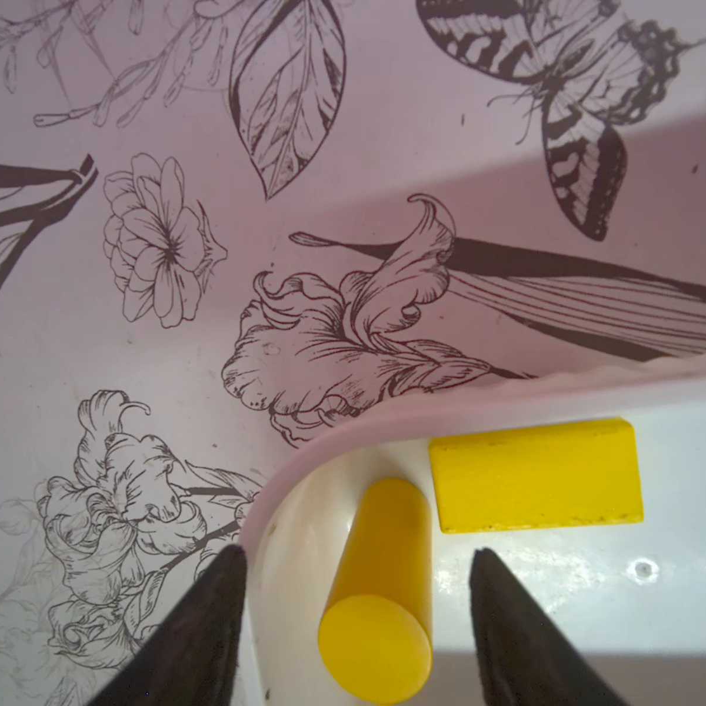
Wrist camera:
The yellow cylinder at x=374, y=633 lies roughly 1.9 cm from the fingertips.
